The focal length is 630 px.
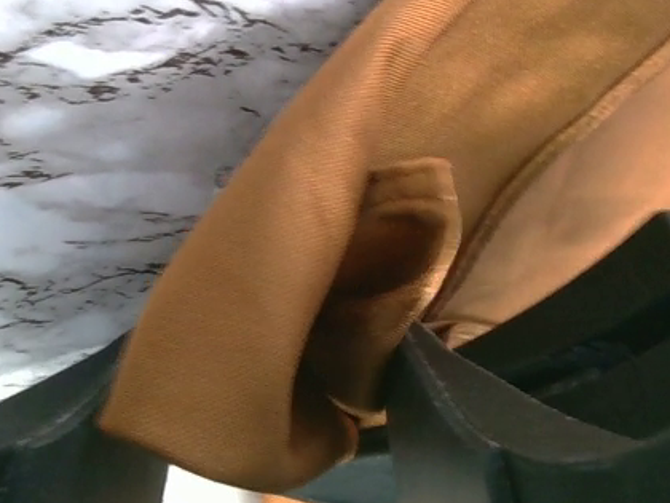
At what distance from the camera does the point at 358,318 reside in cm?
12.3

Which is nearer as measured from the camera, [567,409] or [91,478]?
[91,478]

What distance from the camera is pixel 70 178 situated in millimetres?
113

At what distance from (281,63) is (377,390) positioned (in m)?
0.070

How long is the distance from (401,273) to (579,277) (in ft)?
0.193

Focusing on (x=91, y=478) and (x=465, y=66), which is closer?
(x=91, y=478)

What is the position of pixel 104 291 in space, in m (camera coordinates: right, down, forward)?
(-0.050, 0.009, 0.134)

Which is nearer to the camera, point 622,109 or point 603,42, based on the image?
point 603,42

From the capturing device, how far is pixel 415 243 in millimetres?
118

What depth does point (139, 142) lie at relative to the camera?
0.116 metres

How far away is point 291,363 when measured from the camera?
9.9 cm

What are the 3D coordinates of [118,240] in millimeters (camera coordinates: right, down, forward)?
(-45, -2, 127)

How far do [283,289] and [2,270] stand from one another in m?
0.059

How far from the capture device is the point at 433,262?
118 millimetres

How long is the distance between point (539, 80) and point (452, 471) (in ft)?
0.367

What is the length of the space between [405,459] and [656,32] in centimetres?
12.3

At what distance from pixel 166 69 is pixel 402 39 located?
0.042m

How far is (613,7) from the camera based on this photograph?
0.149m

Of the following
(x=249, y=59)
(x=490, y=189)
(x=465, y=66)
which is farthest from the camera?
(x=490, y=189)

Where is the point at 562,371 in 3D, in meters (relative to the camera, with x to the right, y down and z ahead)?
(0.053, 0.028, 0.149)

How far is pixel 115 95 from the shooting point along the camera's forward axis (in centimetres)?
10.7

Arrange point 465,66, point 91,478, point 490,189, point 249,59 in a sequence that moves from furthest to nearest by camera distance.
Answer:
point 490,189 → point 465,66 → point 249,59 → point 91,478

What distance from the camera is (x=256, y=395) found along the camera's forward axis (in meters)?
0.096
